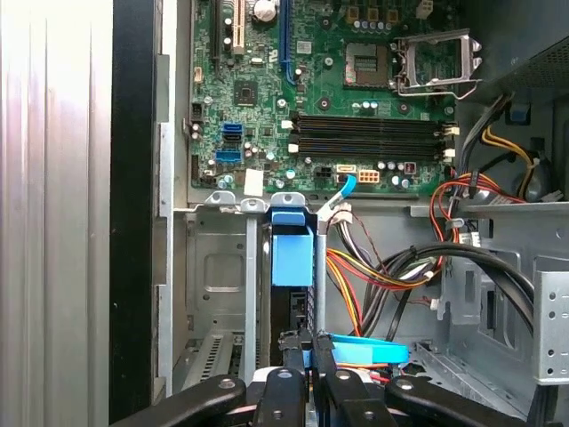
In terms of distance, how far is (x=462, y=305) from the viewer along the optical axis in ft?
0.945

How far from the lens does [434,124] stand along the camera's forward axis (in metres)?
0.323

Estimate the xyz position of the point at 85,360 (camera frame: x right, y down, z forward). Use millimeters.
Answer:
(-184, 133, 323)

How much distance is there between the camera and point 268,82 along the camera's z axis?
31.8 cm

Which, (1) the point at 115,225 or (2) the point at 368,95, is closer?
(1) the point at 115,225

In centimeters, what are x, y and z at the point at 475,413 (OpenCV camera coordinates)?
(5.3, 5.5, 9.7)

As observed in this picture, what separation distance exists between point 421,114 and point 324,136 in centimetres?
9.5

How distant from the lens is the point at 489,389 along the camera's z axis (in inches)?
10.30

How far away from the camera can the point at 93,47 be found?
1.048 ft

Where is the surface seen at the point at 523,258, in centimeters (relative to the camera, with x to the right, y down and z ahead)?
(16.6, 2.8, 24.2)

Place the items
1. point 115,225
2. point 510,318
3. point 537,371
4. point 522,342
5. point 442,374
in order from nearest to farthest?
1. point 115,225
2. point 537,371
3. point 522,342
4. point 442,374
5. point 510,318

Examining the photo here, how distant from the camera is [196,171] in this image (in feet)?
1.017

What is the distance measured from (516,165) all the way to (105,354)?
0.434 meters

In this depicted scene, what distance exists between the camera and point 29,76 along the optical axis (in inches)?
12.46

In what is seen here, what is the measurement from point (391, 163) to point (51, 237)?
1.042ft

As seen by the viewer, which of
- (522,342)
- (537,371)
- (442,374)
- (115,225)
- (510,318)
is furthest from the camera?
(510,318)

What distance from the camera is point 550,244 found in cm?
21.9

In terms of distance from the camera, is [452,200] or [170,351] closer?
[170,351]

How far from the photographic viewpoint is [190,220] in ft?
1.076

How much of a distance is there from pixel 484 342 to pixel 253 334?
209mm

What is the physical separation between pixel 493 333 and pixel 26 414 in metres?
0.442
